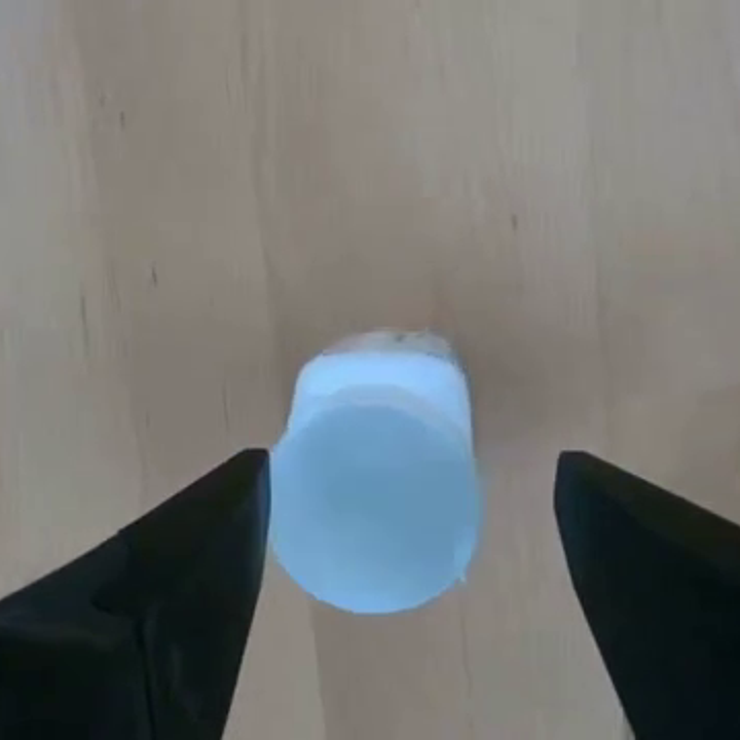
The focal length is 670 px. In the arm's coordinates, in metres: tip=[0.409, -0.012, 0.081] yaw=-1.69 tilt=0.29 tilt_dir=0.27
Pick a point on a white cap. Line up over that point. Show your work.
White cap: at (377, 488)
Where the gripper would land: (417, 471)
Offset right in the picture ≈ -0.007 m
Offset up in the picture ≈ -0.004 m
Picture right, in the arm's axes = (cos(yaw), sin(yaw)) = (cos(-1.69), sin(-1.69)) = (-0.119, -0.993)
Picture up, in the arm's axes = (-sin(yaw), cos(yaw)) = (0.993, -0.119)
Move = offset right × picture right + offset up × picture up = -0.007 × (-0.119, -0.993) + (-0.004) × (0.993, -0.119) = (-0.003, 0.007) m
New position = tip + move = (0.409, -0.012) + (-0.003, 0.007) = (0.406, -0.005) m
Distance to move = √((-0.003)² + 0.007²) = 0.008 m
Lined up already (within 0.02 m)? 0.008 < 0.02, so yes
